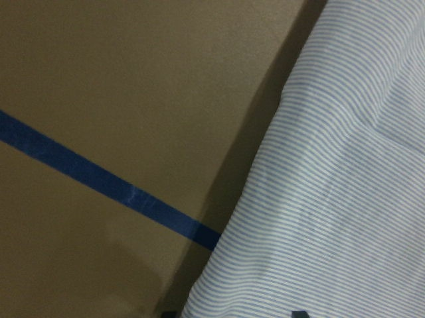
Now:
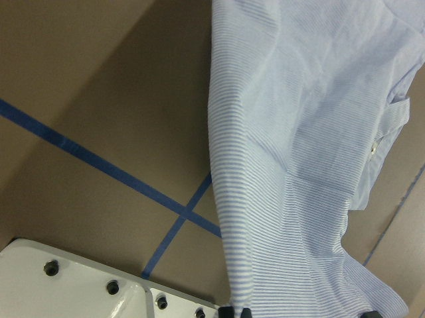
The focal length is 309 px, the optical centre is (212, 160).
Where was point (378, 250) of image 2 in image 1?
out of view
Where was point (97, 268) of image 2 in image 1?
out of view
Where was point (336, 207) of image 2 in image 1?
out of view
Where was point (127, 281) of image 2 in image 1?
out of view
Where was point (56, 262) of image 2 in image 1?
out of view
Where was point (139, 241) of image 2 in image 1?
out of view
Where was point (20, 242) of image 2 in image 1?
out of view
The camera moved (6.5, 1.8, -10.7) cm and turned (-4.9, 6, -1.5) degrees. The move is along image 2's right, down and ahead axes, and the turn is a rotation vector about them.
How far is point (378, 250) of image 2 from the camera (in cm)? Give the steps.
Match in image 1: out of view, so can't triangulate
Depth by eye ≈ 54.4 cm
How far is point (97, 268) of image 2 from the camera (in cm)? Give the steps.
Match in image 1: out of view, so can't triangulate
Depth by eye ≈ 26.3 cm
